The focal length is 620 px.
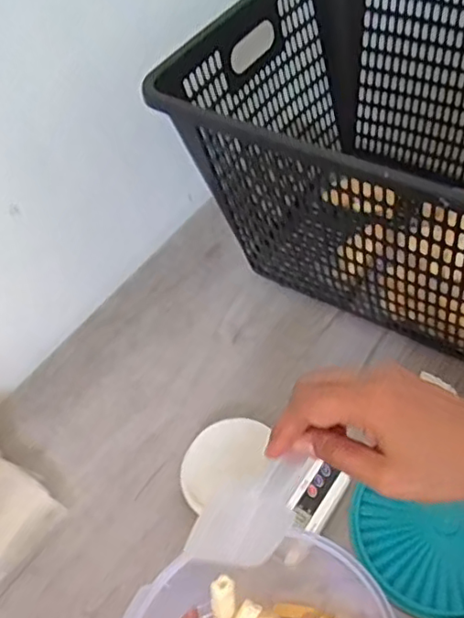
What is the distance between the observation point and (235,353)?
84.4 cm

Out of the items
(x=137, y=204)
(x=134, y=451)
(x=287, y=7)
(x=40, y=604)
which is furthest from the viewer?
(x=137, y=204)

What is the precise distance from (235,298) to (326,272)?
17.5cm

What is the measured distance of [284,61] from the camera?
893mm

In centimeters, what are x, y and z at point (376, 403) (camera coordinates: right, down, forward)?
(7.6, 5.0, 31.4)

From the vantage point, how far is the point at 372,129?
101.7 cm

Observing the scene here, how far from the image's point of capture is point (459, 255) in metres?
0.601

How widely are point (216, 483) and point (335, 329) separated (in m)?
0.264

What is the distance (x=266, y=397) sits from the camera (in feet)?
2.622

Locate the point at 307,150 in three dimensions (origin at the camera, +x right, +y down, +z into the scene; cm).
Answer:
(7.6, -14.9, 59.9)

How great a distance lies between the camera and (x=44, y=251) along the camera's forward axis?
858 mm

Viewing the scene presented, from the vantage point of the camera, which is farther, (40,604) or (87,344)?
(87,344)

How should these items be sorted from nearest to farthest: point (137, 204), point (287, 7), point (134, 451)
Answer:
point (134, 451)
point (287, 7)
point (137, 204)

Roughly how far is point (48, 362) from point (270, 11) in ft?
1.812

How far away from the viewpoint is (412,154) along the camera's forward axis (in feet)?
3.289

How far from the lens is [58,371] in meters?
0.886

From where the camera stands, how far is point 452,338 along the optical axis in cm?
73.1

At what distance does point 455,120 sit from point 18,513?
801mm

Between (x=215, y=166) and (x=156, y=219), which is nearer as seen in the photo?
(x=215, y=166)

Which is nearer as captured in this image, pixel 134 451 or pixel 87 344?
pixel 134 451

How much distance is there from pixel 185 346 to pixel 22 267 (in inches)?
8.85

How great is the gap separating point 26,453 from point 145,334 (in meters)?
0.223

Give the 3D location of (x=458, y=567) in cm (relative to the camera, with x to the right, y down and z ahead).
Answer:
(24.1, 27.4, 61.2)
